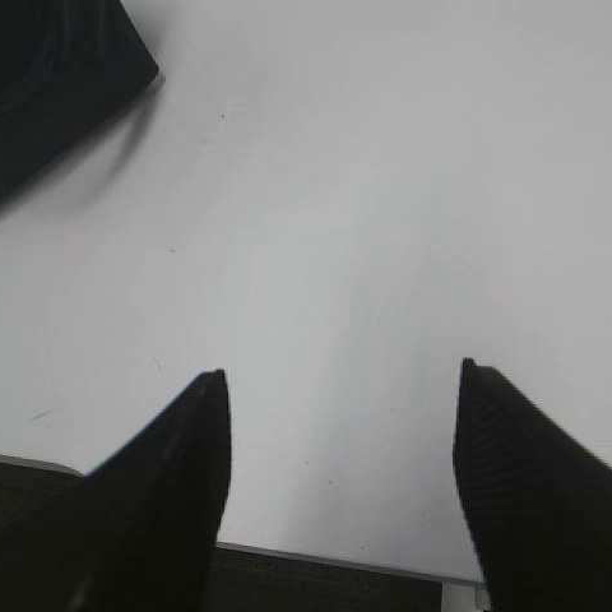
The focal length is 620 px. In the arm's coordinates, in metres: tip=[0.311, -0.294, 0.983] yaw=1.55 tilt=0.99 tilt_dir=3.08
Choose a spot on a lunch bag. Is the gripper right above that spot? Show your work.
Lunch bag: at (31, 91)
Spot straight below the gripper: (315, 570)
Offset right in the image: about -0.172 m
Offset up in the image: about 0.254 m
Image right, in the arm's axes = (cos(yaw), sin(yaw)) = (cos(1.55), sin(1.55)) = (0.021, 1.000)
Image up, in the arm's axes = (-sin(yaw), cos(yaw)) = (-1.000, 0.021)
Move = offset right * image right + offset up * image up = -0.172 * (0.021, 1.000) + 0.254 * (-1.000, 0.021) = (-0.258, -0.167) m
New position = tip + move = (0.311, -0.294) + (-0.258, -0.167) = (0.053, -0.461) m
Distance to move = sqrt((-0.258)^2 + (-0.167)^2) = 0.307 m
Lined up (within 0.02 m)? 0.307 >= 0.02, so no
